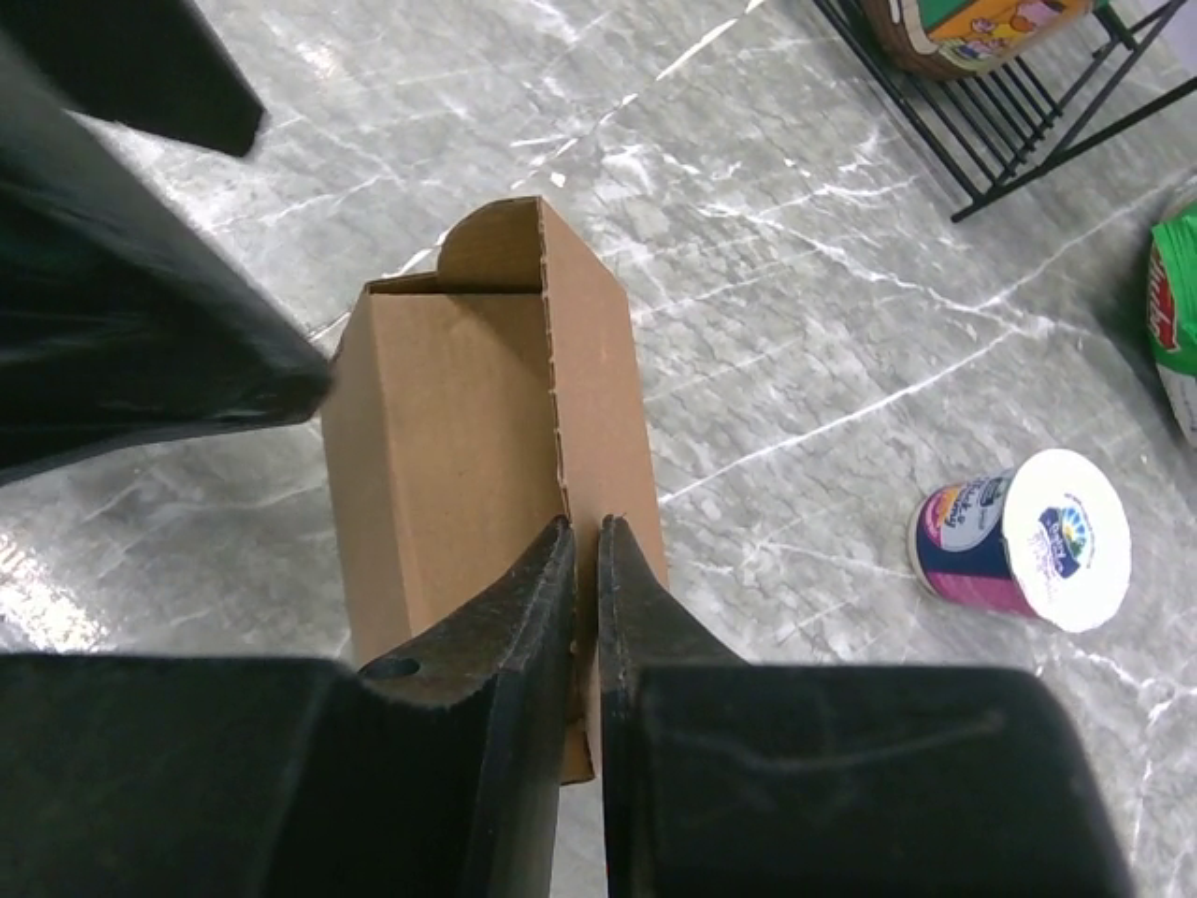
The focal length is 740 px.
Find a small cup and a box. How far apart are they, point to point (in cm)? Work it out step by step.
Small cup: pixel (1029, 541), depth ≈ 28.5 cm
Box: pixel (483, 410), depth ≈ 17.0 cm
Offset in the image plane ≈ 19.8 cm
Depth offset = 28.5 − 17.0 = 11.5 cm
Straight-line distance = √(offset in the image plane² + depth offset²) = √(19.8² + 11.5²) = 22.9 cm
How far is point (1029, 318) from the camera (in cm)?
40.4
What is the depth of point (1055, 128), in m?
0.434
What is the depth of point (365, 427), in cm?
18.5
